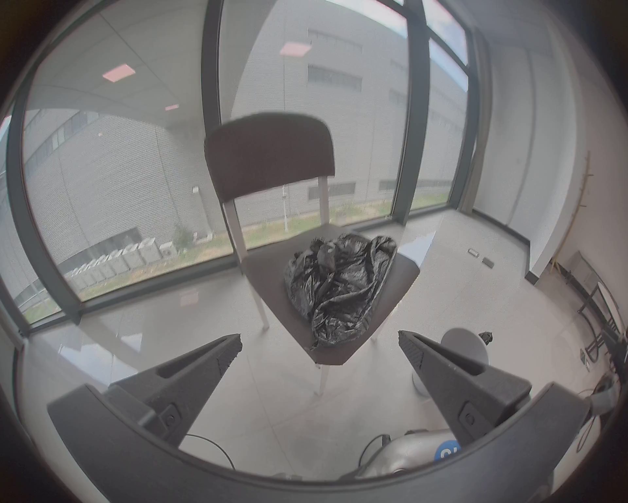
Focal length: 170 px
Estimate the true distance between point (x=276, y=211) and point (x=230, y=248). Answer in a sentence.
The 3D distance between point (x=276, y=211) and point (x=230, y=248) comes to 0.389 m.
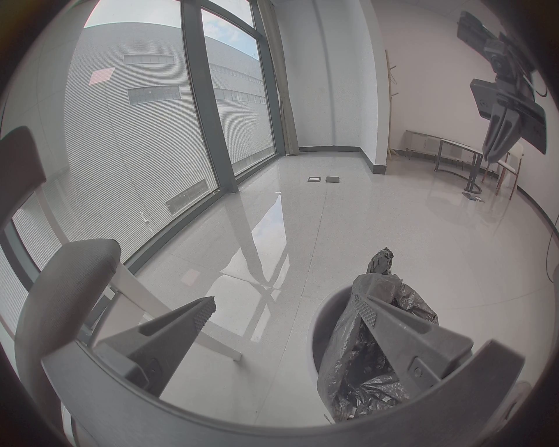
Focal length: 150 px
Estimate the true distance between point (x=203, y=120) and point (x=219, y=139). Answer in a sentence.
The 3D distance between point (x=203, y=120) and point (x=219, y=139) comes to 0.215 m.
